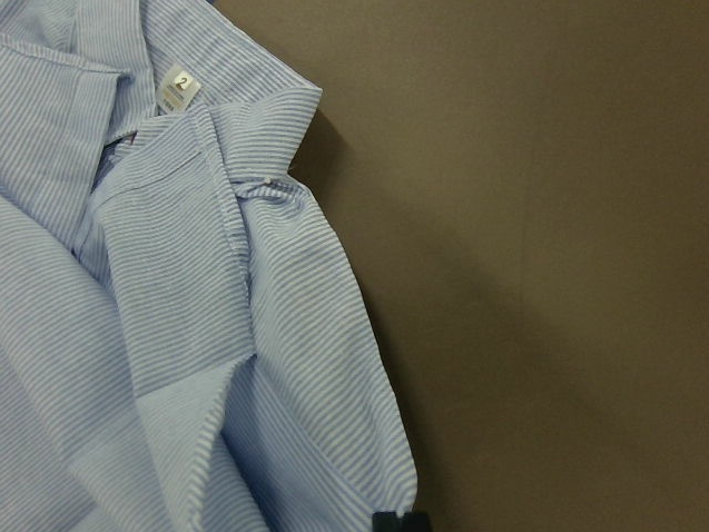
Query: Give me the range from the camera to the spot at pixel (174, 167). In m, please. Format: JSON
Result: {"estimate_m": 0.228}
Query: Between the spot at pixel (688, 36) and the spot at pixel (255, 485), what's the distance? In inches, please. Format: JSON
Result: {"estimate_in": 10.3}
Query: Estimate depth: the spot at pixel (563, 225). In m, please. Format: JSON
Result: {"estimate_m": 0.226}
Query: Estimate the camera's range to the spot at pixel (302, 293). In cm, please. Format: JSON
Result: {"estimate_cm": 19.3}
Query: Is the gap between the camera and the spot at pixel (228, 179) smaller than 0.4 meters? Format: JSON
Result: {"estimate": true}
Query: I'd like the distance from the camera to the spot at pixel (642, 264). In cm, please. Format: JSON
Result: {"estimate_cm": 21.6}
